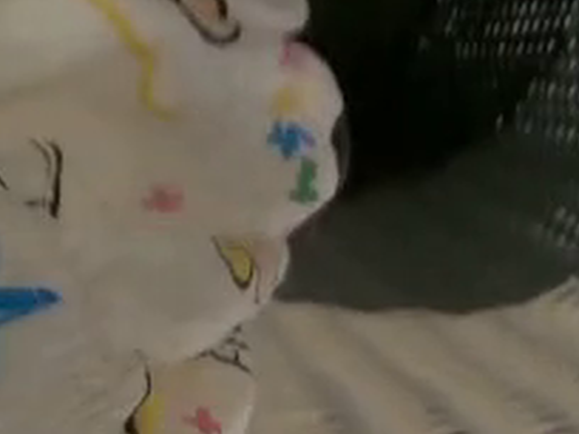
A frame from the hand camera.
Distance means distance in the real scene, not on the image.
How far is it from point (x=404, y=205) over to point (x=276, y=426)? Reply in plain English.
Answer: The distance separating point (x=404, y=205) and point (x=276, y=426) is roughly 283 mm.
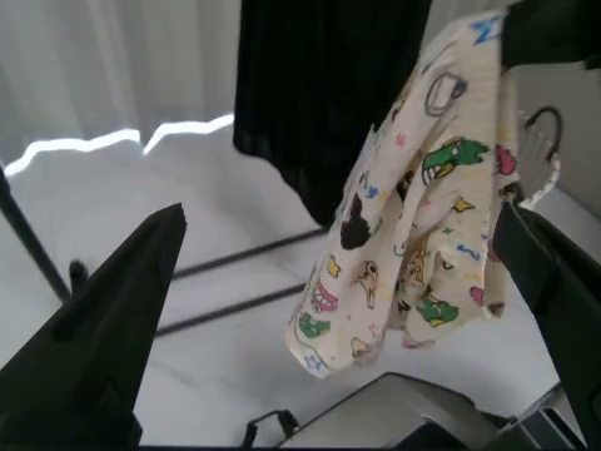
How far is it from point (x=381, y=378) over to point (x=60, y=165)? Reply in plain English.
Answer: The distance separating point (x=381, y=378) and point (x=60, y=165) is roughly 1183 mm.
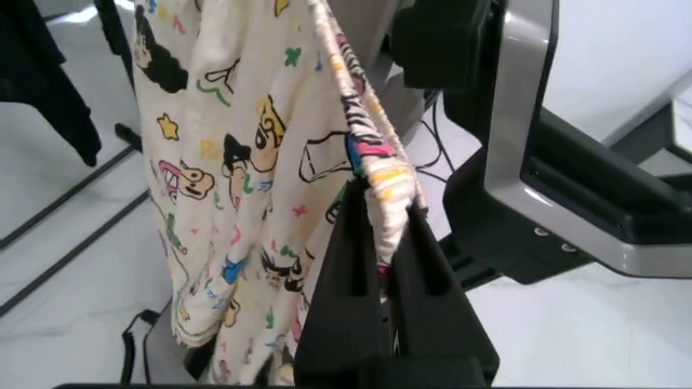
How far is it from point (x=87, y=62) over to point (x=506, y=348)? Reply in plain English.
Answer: The distance separating point (x=87, y=62) and point (x=506, y=348) is roughly 1850 mm.
